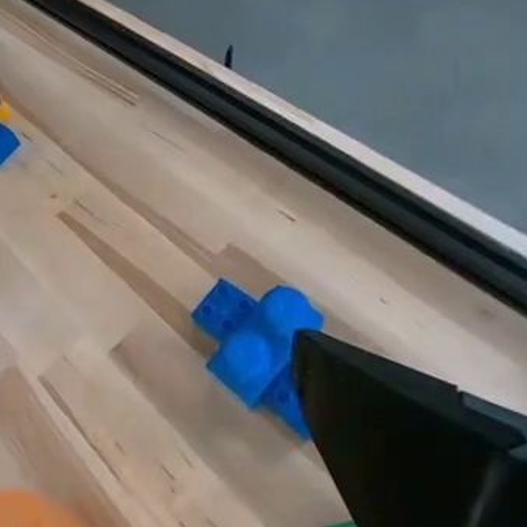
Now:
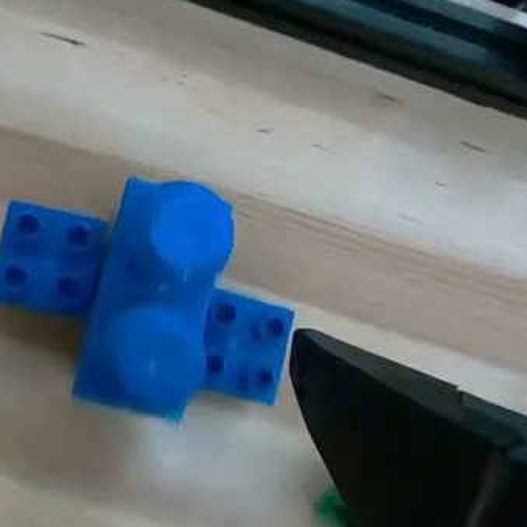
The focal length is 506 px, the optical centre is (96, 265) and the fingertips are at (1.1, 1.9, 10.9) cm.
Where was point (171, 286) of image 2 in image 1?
[269, 332]
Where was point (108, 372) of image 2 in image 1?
[222, 353]
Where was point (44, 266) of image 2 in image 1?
[221, 311]
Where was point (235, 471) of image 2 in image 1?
[277, 476]
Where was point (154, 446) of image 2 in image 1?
[236, 434]
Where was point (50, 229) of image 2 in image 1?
[232, 296]
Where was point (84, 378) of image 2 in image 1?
[211, 360]
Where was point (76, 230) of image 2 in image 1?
[244, 302]
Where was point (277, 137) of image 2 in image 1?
[391, 308]
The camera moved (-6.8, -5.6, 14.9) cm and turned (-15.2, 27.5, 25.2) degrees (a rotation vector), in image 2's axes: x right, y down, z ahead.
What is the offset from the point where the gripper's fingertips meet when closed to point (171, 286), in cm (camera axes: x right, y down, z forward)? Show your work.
In image 1: (269, 332)
Lens distortion: small
Without the rotation = (269, 332) rotated by (15.2, -27.5, -25.2) degrees = (8, 174)
Parallax in x = 8 - 171 = -163 px
Pixels from centre = 8 - 96 = -88 px
Depth = (focal length * move right - pixels from centre * move ahead) / parallax = (506 * (-6.8) - (-88) * 14.9) / (-163) = (-3440.8 - (-1311.2)) / (-163) = -2129.6 / (-163) = 13.1 cm
Right of the camera = (x - centre x) * depth / focal length = (171 - 96) * 13.1 / 506 = 1.9 cm
Down from the camera = (y - centre y) * depth / focal length = (286 - 265) * 13.1 / 506 = 0.5 cm
From the fingertips = (right, down, depth) - fingertips = (1.9, 0.5, 13.1) - (1.1, 1.9, 10.9) = (0.8, -1.4, 2.2) cm
Between the fingers? no
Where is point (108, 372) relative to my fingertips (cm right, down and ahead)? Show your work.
In image 1: (222, 353)
Lens distortion: small
Without the rotation = (222, 353) rotated by (15.2, -27.5, -25.2) degrees = (-24, 212)
Parallax in y = 212 - 372 = -160 px
Pixels from centre = 212 - 265 = -53 px
Depth = (focal length * move down - pixels from centre * move ahead) / parallax = (506 * (-5.6) - (-53) * 14.9) / (-160) = (-2833.6 - (-789.7)) / (-160) = -2043.9 / (-160) = 12.8 cm
Right of the camera = (x - centre x) * depth / focal length = (108 - 96) * 12.8 / 506 = 0.3 cm
Down from the camera = (y - centre y) * depth / focal length = (372 - 265) * 12.8 / 506 = 2.7 cm
From the fingertips = (right, down, depth) - fingertips = (0.3, 2.7, 12.8) - (1.1, 1.9, 10.9) = (-0.8, 0.8, 1.9) cm
Between the fingers? maybe
